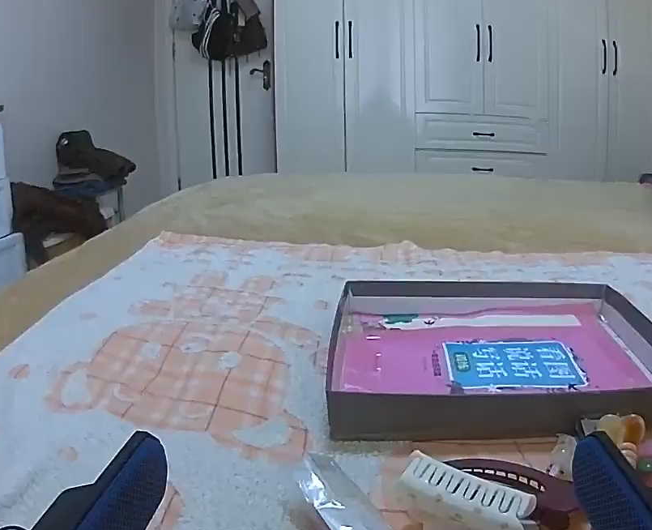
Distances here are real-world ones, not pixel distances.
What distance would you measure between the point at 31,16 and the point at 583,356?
8.387 feet

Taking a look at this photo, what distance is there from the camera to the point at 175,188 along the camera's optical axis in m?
3.546

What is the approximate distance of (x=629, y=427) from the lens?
0.261 m

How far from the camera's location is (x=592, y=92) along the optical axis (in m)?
2.570

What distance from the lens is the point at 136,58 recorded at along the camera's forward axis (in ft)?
9.909

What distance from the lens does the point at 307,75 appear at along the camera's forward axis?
2738 millimetres

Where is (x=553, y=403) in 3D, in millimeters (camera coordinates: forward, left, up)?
(313, -158, -95)

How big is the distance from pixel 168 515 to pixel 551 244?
793 millimetres

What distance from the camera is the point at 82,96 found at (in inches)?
95.96

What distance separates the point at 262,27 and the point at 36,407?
126.13 inches

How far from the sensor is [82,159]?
2.260 meters

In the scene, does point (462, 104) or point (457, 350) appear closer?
point (457, 350)

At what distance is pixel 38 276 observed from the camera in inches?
28.32

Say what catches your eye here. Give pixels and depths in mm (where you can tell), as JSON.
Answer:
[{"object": "shallow grey box", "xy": [517, 419], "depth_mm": 320}, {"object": "white comb clip", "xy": [467, 500], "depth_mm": 226}, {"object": "tan bedspread", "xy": [367, 208]}, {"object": "clear packet", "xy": [347, 511]}, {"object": "dark red clip", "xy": [520, 482]}]

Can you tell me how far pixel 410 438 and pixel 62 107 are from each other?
2.603 metres

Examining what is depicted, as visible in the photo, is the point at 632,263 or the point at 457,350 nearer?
the point at 457,350

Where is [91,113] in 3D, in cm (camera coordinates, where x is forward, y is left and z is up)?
(255.6, 135.3, 87.9)

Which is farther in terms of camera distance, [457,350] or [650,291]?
[650,291]
